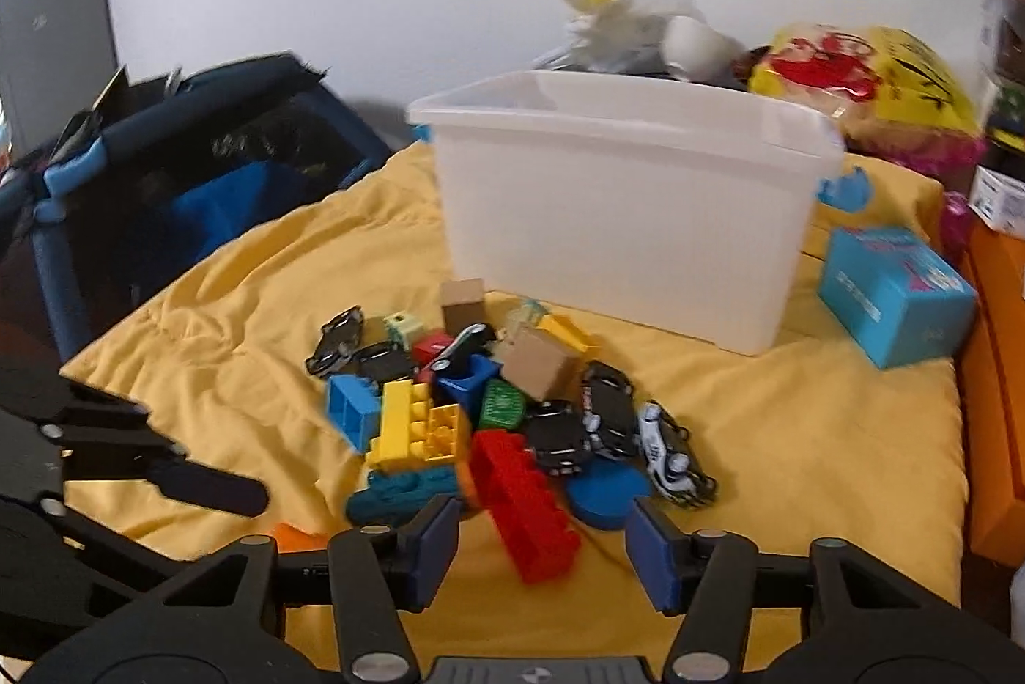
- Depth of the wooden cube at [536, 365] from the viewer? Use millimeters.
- about 291 mm
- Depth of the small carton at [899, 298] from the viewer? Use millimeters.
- about 304 mm
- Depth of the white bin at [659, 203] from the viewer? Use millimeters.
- about 296 mm
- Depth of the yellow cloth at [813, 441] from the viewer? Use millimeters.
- about 275 mm
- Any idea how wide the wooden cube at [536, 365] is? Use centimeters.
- about 4 cm
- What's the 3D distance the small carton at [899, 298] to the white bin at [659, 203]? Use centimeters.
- about 18 cm
